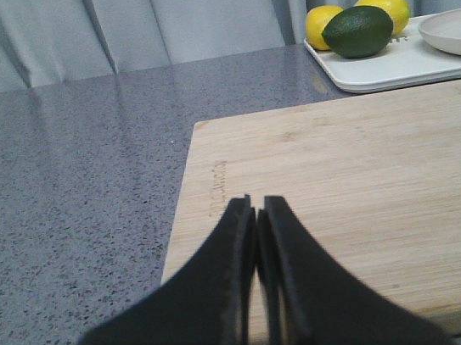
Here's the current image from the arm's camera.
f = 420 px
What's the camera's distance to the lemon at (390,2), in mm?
About 577 millimetres.
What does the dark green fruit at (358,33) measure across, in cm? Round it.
About 8 centimetres.
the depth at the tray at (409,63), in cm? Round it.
About 49 centimetres.
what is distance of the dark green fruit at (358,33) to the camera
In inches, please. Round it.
About 20 inches.
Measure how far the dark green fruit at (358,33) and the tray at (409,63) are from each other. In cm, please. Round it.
About 7 centimetres.
